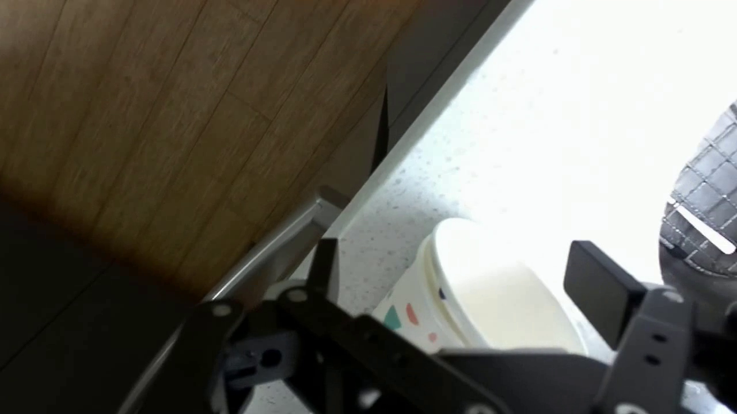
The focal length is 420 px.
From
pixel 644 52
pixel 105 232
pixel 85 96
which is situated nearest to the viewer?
pixel 644 52

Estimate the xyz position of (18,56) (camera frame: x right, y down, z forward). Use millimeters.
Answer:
(-897, -387, 1073)

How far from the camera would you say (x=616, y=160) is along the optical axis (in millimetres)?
198

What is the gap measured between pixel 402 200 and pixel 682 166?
0.132 m

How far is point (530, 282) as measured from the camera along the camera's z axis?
20.3 cm

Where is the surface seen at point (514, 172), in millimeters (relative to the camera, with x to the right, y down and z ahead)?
(69, -18, 202)

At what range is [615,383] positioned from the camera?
0.245ft

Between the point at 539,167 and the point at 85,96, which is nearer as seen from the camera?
the point at 539,167

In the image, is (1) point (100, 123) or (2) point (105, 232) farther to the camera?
(2) point (105, 232)

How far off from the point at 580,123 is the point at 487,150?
0.137 feet

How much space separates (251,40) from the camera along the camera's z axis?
3.407ft

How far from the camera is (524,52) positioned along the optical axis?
0.588 feet

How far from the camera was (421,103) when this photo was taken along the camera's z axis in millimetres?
345

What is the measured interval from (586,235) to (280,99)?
3.250ft

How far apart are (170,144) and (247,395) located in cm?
118.7

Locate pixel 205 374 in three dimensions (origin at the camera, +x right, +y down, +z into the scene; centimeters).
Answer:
(-3.4, 3.4, 8.6)

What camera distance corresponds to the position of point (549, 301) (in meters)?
0.198

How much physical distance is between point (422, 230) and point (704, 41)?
144 millimetres

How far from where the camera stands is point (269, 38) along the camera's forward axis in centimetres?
103.6

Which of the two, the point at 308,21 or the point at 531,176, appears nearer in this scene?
the point at 531,176

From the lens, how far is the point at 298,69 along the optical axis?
106.3 centimetres

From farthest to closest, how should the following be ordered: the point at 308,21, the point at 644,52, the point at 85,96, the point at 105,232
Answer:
the point at 105,232
the point at 85,96
the point at 308,21
the point at 644,52

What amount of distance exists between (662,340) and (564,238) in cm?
13.2
